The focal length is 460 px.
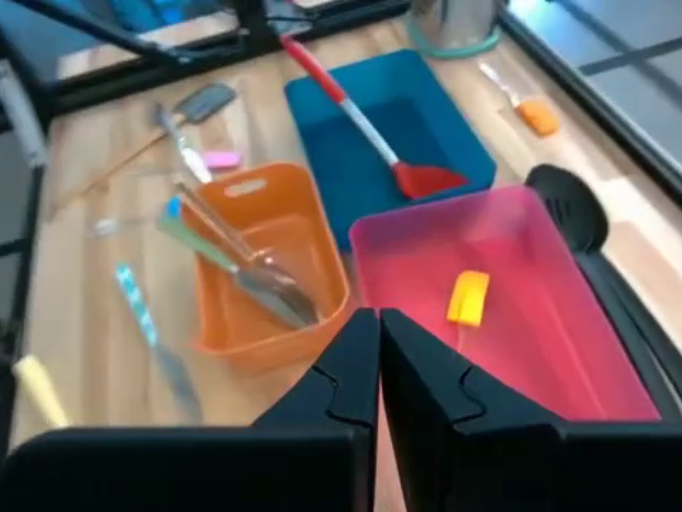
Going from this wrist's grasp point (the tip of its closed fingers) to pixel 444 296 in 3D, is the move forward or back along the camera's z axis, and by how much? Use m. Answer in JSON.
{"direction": "forward", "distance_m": 0.362}

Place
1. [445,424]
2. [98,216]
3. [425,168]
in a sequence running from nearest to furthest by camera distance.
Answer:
[445,424] → [425,168] → [98,216]

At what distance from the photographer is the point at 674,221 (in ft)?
1.588

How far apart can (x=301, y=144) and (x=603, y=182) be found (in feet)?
1.218

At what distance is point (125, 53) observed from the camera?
81.4 centimetres

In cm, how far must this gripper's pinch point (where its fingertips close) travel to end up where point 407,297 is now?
37.2

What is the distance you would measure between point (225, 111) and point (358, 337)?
67.3 centimetres

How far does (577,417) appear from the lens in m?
0.391

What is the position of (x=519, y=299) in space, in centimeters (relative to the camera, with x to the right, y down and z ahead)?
(17.7, 4.3, 45.9)

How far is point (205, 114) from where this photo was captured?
2.258 ft

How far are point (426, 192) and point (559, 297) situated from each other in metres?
0.181

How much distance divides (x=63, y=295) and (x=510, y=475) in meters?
0.597

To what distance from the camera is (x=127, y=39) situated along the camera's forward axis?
0.690 meters

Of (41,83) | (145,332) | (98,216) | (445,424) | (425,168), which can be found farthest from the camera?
(41,83)

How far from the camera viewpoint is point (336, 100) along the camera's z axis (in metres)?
0.582

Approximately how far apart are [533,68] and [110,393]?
677mm

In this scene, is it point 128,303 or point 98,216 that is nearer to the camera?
point 128,303

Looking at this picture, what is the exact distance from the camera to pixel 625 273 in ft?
1.506

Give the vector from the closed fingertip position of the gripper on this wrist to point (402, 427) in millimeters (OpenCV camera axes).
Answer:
(1, 14, -23)

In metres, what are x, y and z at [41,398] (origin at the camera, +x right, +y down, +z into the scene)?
(-0.296, 0.141, 0.455)

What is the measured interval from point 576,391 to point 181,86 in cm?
70.1

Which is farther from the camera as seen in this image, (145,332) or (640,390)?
(145,332)

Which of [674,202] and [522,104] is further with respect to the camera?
[522,104]

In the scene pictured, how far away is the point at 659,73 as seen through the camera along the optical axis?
187.8 cm

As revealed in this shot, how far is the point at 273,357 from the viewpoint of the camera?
0.422 meters

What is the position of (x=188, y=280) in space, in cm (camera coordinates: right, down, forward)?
(-17.3, 2.8, 52.3)

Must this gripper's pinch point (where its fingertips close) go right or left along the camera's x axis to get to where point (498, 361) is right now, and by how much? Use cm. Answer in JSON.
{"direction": "right", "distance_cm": 13.4}
